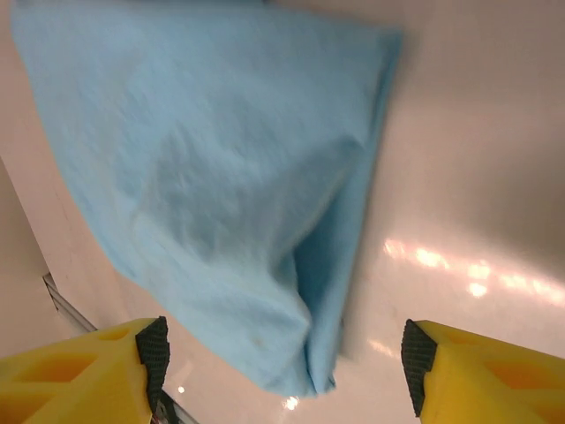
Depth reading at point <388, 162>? about 116 millimeters
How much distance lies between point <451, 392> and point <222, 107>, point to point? about 114 millimeters
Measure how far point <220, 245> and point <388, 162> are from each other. about 69 millimeters
